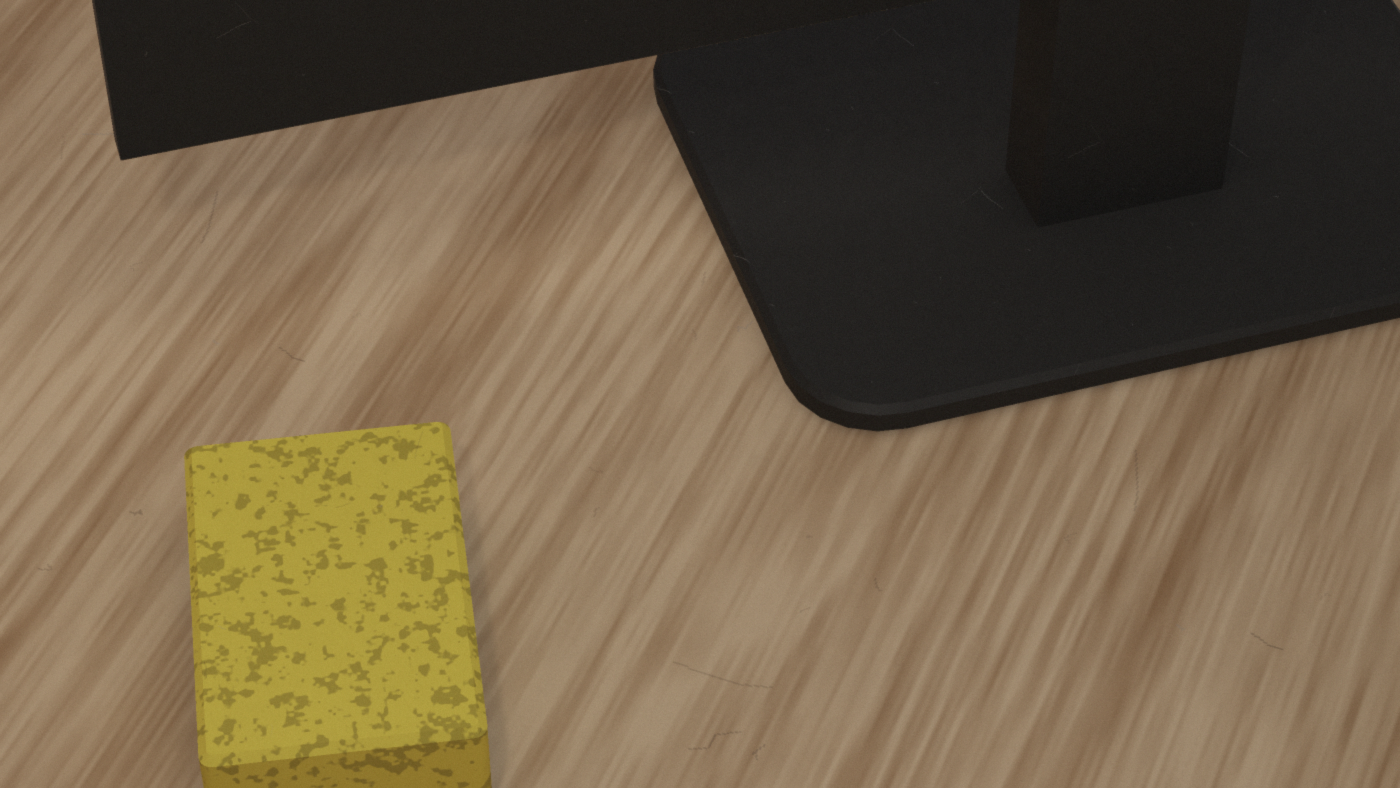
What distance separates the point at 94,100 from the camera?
0.978 m

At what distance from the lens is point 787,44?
0.980 meters

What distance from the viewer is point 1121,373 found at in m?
0.893

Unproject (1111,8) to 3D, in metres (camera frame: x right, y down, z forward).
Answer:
(0.107, -0.100, 0.876)

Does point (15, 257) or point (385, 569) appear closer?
point (385, 569)

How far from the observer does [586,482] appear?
2.861ft

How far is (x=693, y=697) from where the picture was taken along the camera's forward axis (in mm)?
822

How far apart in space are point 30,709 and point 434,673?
0.108 m

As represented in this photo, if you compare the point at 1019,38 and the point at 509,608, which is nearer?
the point at 509,608

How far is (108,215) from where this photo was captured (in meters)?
0.944

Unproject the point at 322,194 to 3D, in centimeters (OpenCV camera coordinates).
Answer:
(-10.7, -5.6, 95.0)

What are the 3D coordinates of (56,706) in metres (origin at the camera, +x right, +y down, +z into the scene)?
(-0.157, 0.076, 0.820)

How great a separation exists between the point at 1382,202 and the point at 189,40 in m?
0.334

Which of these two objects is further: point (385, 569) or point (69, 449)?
point (69, 449)

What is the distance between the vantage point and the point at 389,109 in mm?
975

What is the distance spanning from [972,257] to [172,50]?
228 millimetres

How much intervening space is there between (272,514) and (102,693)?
0.200ft

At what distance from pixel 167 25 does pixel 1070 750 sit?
28.1 centimetres

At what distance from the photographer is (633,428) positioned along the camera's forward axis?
88.6cm

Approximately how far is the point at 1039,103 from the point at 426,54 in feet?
0.550

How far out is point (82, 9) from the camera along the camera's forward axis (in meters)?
1.007
